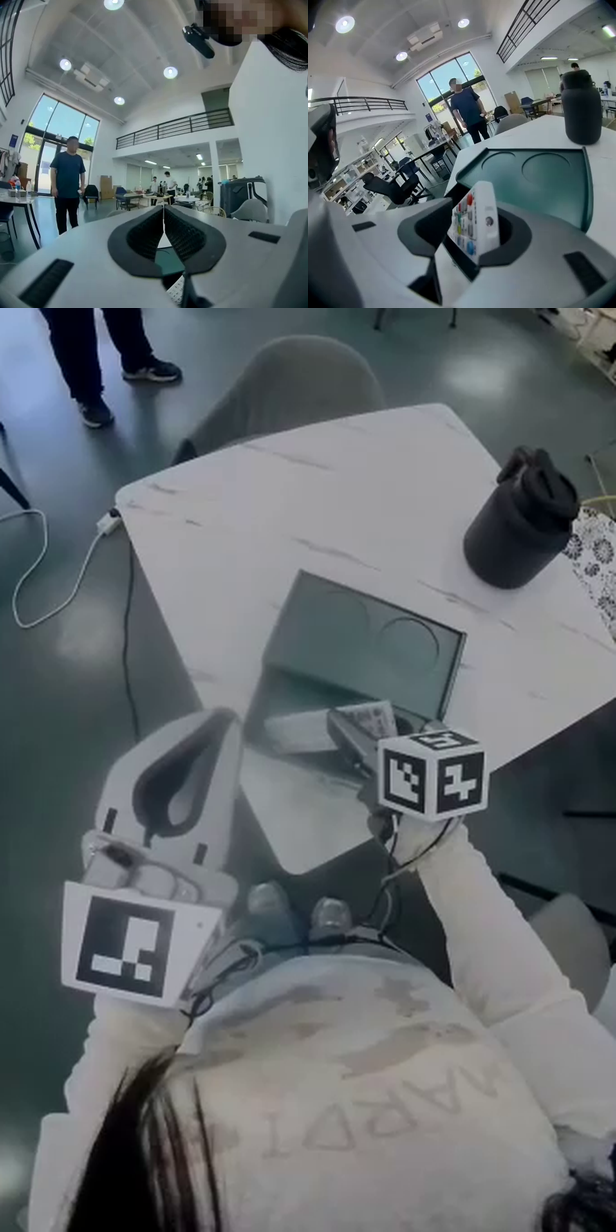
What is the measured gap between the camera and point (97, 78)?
3296 mm

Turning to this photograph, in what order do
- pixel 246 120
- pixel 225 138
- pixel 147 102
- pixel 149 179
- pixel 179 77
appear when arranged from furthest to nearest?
pixel 149 179 > pixel 147 102 > pixel 179 77 > pixel 225 138 > pixel 246 120

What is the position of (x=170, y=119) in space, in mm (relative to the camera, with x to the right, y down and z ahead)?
(788, -1672, 4473)

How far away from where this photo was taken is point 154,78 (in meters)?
4.467

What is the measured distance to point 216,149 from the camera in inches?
118.17

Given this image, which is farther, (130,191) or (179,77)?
(130,191)

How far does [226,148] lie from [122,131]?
6203 millimetres

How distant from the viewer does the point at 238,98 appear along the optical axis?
1.935 m

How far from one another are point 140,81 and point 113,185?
6073 millimetres

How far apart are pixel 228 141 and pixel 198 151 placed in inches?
58.98

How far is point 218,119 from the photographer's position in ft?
11.126

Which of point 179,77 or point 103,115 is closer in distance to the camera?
point 179,77

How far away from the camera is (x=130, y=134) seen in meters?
5.514

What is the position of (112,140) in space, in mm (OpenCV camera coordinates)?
(-2654, -853, 5831)

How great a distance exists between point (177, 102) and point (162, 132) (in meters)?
1.842

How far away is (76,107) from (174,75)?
17.063 feet

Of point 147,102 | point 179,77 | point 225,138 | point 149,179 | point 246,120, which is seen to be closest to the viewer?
point 246,120

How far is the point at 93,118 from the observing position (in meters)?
5.170

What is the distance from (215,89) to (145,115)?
4076 mm

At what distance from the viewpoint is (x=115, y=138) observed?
6.029m

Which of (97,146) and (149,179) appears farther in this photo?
(149,179)

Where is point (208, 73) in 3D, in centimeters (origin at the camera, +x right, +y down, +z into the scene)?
(280.1, -428.7, 378.0)

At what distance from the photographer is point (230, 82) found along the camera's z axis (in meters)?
3.261
